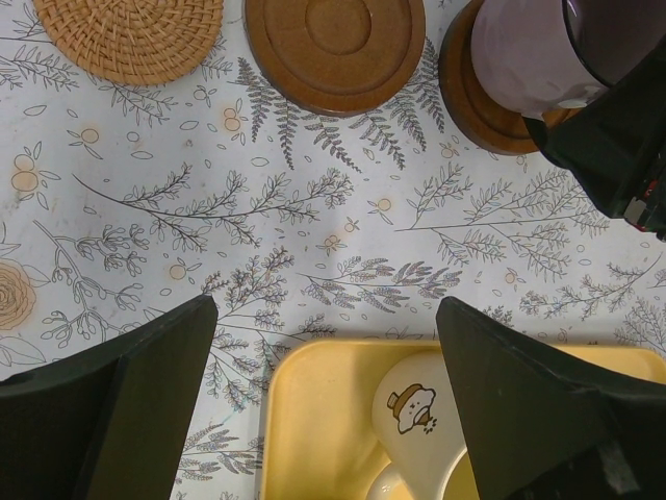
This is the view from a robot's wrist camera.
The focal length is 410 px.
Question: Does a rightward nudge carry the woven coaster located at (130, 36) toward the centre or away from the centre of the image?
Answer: Toward the centre

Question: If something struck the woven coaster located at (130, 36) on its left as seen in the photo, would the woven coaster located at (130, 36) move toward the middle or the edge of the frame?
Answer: The middle

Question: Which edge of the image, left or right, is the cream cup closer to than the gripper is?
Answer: Right

